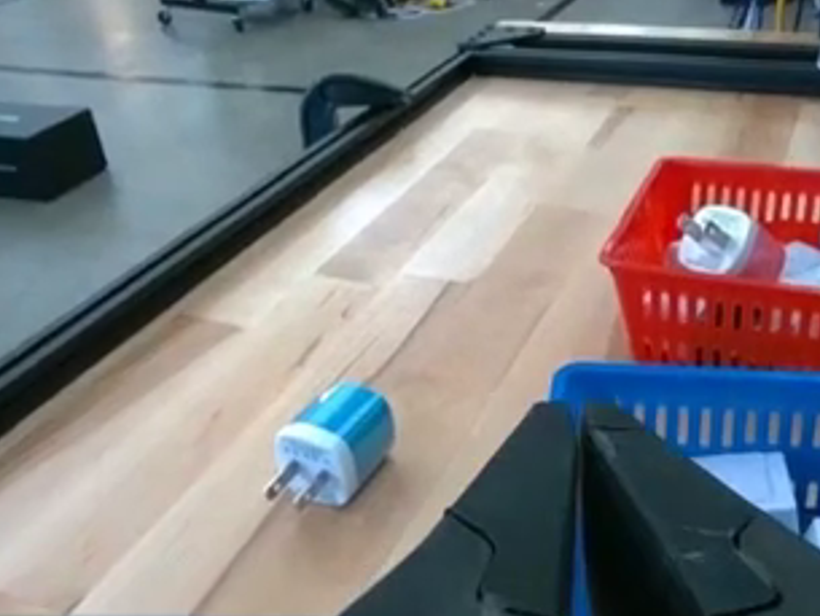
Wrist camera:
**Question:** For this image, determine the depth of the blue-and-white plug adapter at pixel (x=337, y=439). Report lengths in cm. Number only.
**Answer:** 30.2

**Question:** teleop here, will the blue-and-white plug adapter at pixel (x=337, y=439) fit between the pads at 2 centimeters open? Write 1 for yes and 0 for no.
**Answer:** 0

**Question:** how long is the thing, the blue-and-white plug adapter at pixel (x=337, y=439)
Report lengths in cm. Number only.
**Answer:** 4.6

